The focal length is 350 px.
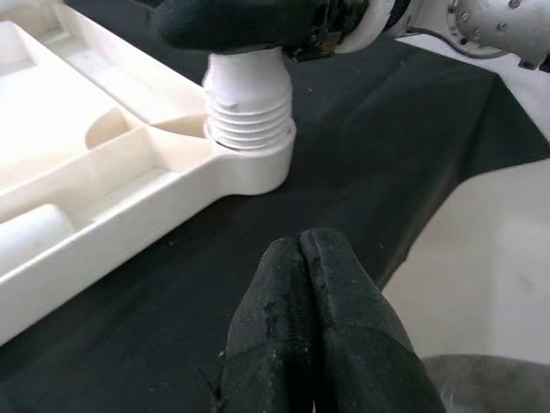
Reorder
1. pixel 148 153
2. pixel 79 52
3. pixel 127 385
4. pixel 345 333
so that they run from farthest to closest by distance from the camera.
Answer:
1. pixel 79 52
2. pixel 148 153
3. pixel 127 385
4. pixel 345 333

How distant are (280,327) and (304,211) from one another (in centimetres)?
17.9

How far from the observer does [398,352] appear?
59 mm

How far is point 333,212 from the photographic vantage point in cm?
24.0

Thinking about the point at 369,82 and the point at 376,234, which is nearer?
the point at 376,234

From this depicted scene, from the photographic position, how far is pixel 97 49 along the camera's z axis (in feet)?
1.097

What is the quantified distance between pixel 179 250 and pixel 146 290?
0.029 m

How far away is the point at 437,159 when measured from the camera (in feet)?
0.961

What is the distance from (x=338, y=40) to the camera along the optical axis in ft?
0.621

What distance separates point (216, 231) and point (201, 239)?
0.035 ft

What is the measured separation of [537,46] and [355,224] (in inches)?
5.80

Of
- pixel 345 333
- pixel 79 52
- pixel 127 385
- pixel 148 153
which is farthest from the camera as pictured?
pixel 79 52

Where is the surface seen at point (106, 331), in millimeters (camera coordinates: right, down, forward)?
(-88, 63, 178)

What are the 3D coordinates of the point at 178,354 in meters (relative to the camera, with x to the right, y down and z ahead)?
(-0.050, 0.072, 0.173)

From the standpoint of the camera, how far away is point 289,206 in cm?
23.8

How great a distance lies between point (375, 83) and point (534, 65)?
0.164 meters

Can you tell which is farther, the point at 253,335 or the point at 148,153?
the point at 148,153

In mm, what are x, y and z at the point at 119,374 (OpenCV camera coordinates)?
(-76, 79, 166)

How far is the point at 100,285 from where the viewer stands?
193 millimetres

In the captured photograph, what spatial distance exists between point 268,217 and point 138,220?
0.082 meters

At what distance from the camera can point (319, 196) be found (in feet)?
0.813

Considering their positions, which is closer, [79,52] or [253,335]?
[253,335]

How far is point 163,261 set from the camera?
204 millimetres
